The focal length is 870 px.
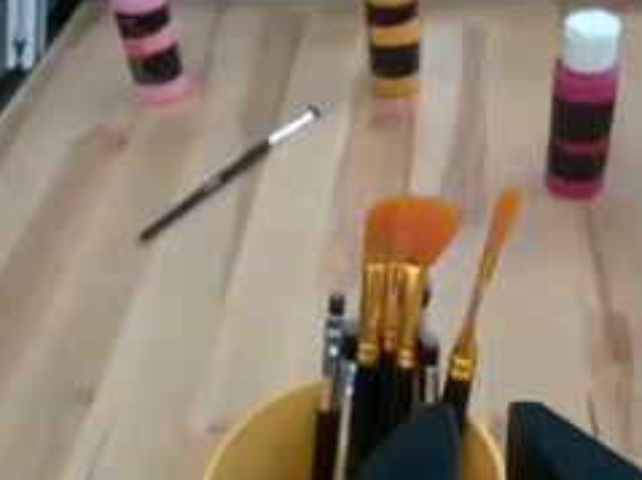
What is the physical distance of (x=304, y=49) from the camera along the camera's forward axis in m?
0.632

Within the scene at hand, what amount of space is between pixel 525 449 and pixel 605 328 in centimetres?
32.9

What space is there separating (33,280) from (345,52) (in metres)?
0.274

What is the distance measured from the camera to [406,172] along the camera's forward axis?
509 mm

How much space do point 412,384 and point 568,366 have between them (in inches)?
6.61

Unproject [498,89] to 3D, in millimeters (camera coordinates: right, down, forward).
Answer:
(117, -98, 569)

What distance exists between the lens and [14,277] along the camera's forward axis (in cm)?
47.3

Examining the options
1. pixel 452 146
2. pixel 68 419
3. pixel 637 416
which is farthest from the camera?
pixel 452 146

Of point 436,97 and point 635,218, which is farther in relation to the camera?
point 436,97

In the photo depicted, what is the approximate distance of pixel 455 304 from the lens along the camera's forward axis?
423 millimetres

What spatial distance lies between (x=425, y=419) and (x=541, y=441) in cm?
1.4

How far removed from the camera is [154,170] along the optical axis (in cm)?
53.5

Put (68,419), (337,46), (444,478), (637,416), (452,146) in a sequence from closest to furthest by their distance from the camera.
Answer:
(444,478) < (637,416) < (68,419) < (452,146) < (337,46)

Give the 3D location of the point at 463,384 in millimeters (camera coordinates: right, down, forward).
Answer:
(39, 40, 235)

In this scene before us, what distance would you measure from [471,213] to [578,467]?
0.399m

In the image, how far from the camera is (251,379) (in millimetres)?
401

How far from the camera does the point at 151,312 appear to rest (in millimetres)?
441

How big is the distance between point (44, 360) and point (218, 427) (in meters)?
0.099

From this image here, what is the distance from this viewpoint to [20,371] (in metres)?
0.420

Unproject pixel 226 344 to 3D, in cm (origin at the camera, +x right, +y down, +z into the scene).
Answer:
(-4.3, 5.0, 41.9)

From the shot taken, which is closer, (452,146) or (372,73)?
(452,146)

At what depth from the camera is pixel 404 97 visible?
572mm

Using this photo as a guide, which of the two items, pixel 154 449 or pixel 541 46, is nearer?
pixel 154 449
